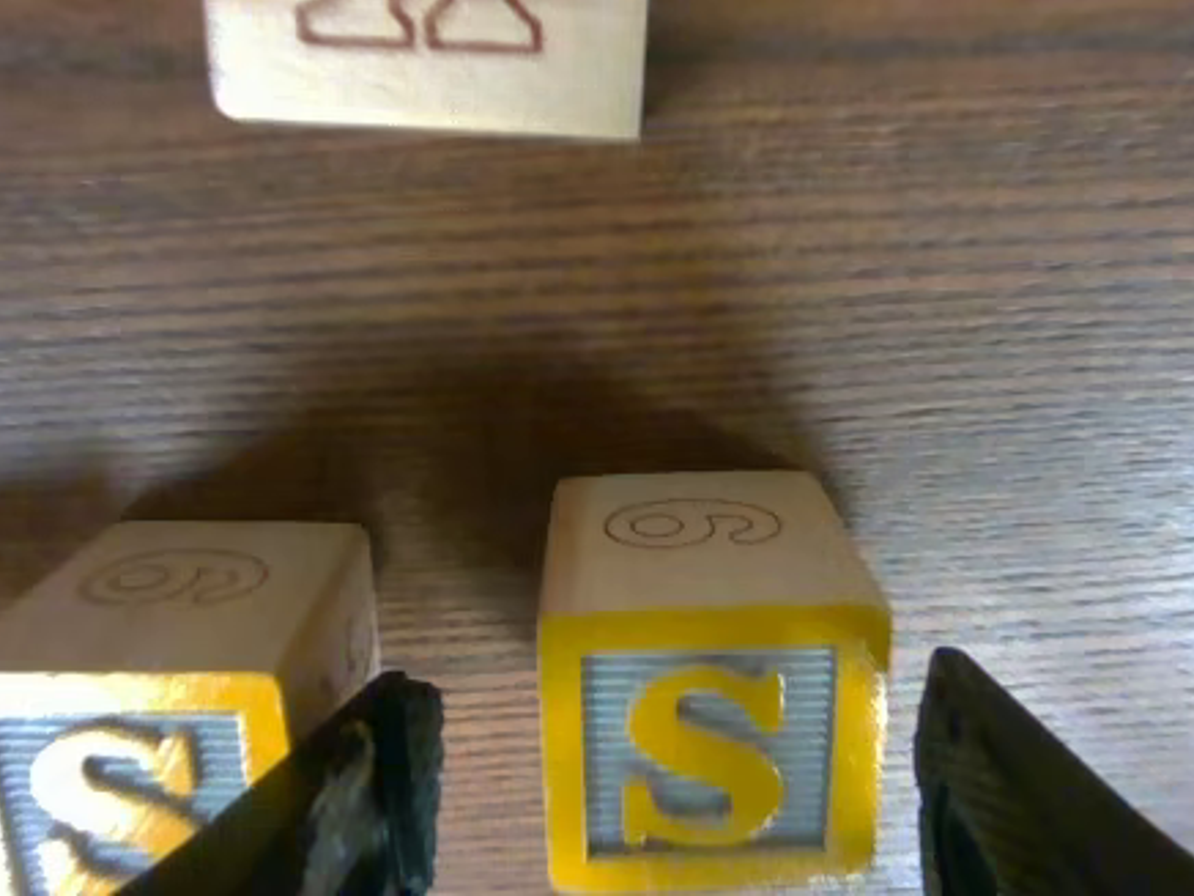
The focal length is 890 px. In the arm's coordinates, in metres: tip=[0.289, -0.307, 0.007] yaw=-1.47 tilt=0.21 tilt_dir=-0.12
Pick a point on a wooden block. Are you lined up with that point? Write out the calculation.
Wooden block: pixel (401, 17)
Where the gripper would land: (639, 719)
Gap right in the picture ≈ -0.018 m
Gap up in the picture ≈ 0.066 m
Picture right, in the arm's axes = (cos(yaw), sin(yaw)) = (cos(-1.47), sin(-1.47)) = (0.101, -0.995)
Picture up, in the arm's axes = (-sin(yaw), cos(yaw)) = (0.995, 0.101)
Move = gap right × picture right + gap up × picture up = -0.018 × (0.101, -0.995) + 0.066 × (0.995, 0.101) = (0.064, 0.025) m
New position = tip + move = (0.289, -0.307) + (0.064, 0.025) = (0.353, -0.282) m
Length of the move = √(0.064² + 0.025²) = 0.069 m
Lined up (within 0.02 m)? 0.069 ≥ 0.02, so no
